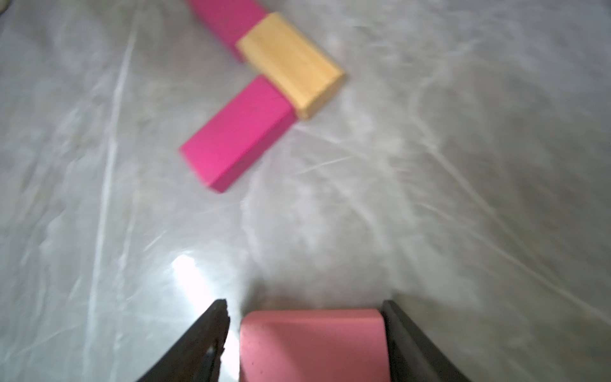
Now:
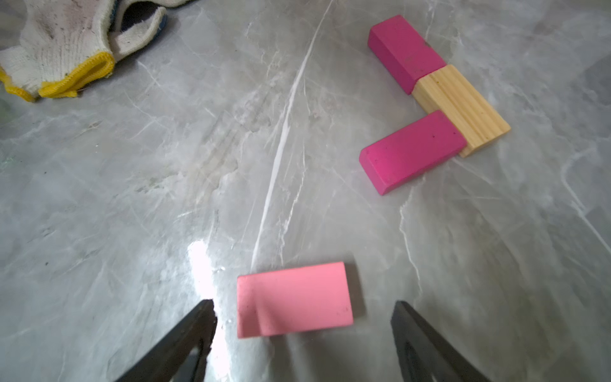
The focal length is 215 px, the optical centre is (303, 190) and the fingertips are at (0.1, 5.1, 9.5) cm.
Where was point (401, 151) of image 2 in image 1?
[219, 138]
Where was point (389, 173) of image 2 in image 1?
[209, 168]
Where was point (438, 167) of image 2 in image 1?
[279, 141]
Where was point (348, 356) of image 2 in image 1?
out of view
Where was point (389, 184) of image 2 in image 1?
[210, 182]
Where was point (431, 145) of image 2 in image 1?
[252, 120]
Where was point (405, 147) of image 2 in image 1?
[223, 132]
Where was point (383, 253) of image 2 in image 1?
[228, 261]
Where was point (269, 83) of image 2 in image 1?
[90, 95]
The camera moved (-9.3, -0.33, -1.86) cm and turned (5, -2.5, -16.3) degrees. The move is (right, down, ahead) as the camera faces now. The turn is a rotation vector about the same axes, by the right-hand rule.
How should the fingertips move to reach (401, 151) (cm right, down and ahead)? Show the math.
Match in image 1: (219, 138)
Lens distortion: small
With the camera's turn undone = (219, 138) rotated by (-5, 2.5, 16.3) degrees = (246, 139)
Shift in x = 246 - 401 = -155 px
Pixels from centre = 246 - 303 = -57 px
Depth = (focal length × move right - pixels from centre × move ahead) / shift = (215 × (-9.3) - (-57) × (-1.86)) / (-155) = (-1999.5 - 106.02) / (-155) = -2105.52 / (-155) = 13.6 cm
Right of the camera ≈ 6.2 cm
Down from the camera ≈ -2.3 cm
Offset = (right, down, depth) - fingertips = (6.2, -2.3, 13.6) - (0.1, 5.1, 9.5) = (6.1, -7.4, 4.1) cm
Would the fingertips close on that exact spot? no
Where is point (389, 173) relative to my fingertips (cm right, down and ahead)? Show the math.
Match in image 1: (209, 168)
Lens distortion: small
With the camera's turn undone = (209, 168) rotated by (-5, 2.5, 16.3) degrees = (228, 163)
Shift in x = 228 - 389 = -161 px
Pixels from centre = 228 - 303 = -75 px
Depth = (focal length × move right - pixels from centre × move ahead) / shift = (215 × (-9.3) - (-75) × (-1.86)) / (-161) = (-1999.5 - 139.5) / (-161) = -2139 / (-161) = 13.3 cm
Right of the camera = (x - centre x) × depth / focal length = (389 - 303) × 13.3 / 215 = 5.3 cm
Down from the camera = (y - centre y) × depth / focal length = (173 - 190) × 13.3 / 215 = -1.1 cm
Offset = (right, down, depth) - fingertips = (5.3, -1.1, 13.3) - (0.1, 5.1, 9.5) = (5.2, -6.2, 3.8) cm
Would the fingertips close on that exact spot? no
